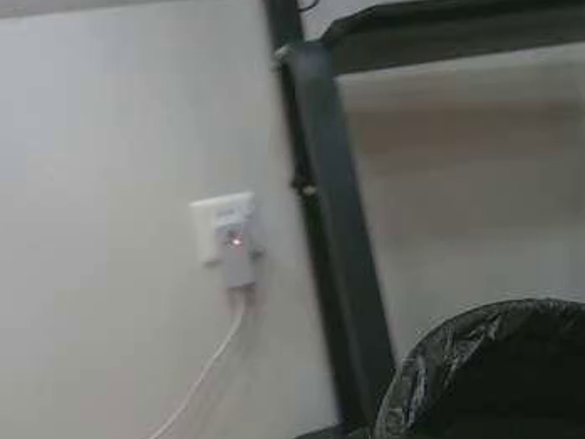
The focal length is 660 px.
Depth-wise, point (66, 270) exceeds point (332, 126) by 19.9 cm.
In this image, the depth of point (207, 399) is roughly 91.1 cm.
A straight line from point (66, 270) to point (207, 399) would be 25.4 cm long.
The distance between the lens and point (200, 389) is 90.9 cm.
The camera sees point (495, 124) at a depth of 97.8 cm.
